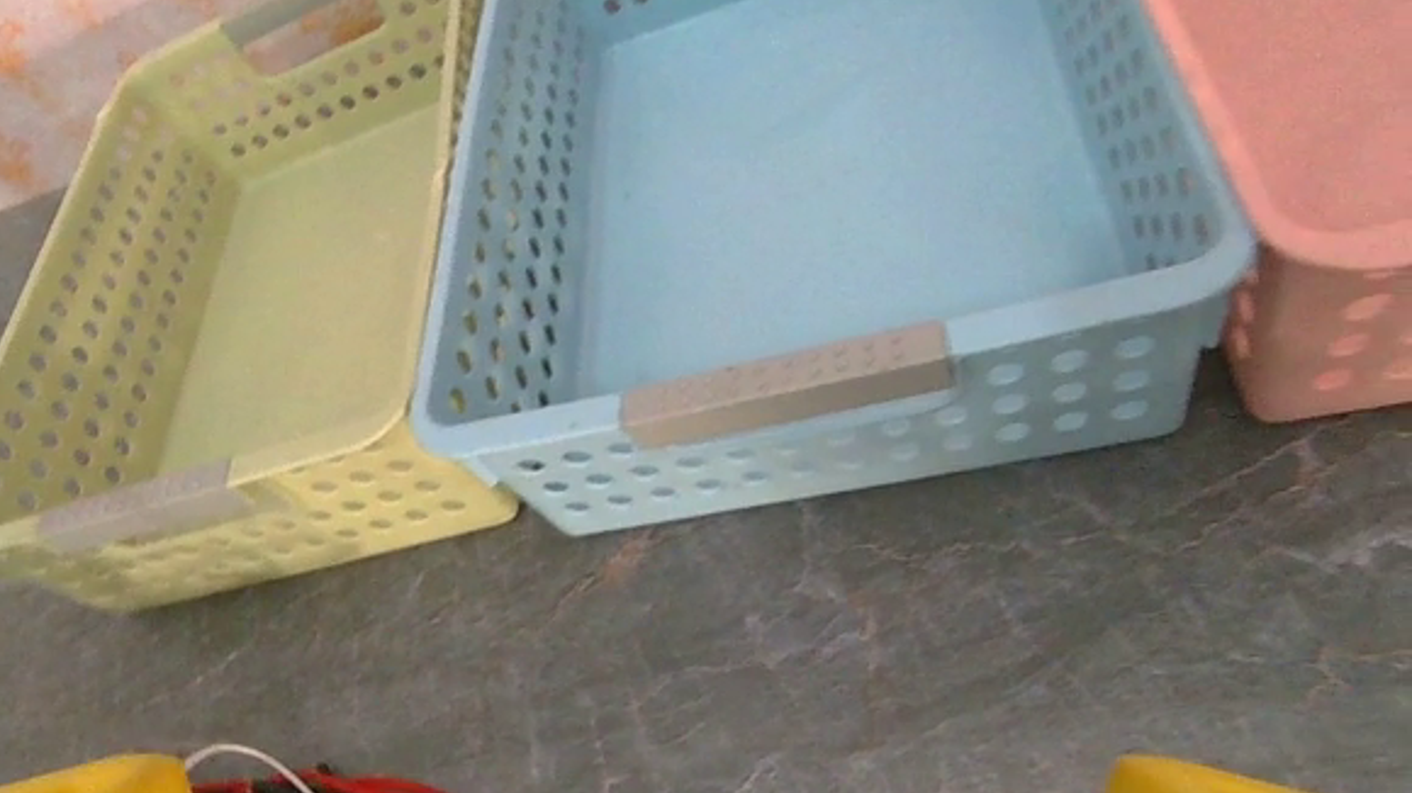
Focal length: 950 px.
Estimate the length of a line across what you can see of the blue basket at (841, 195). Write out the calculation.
Actual size ≈ 22.0 cm
Edge pixels: (449, 200), (1233, 200)
Apparent size = 1233 - 449 = 784 px
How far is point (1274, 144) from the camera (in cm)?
29.3
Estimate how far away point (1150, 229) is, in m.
0.262
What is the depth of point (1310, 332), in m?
0.213
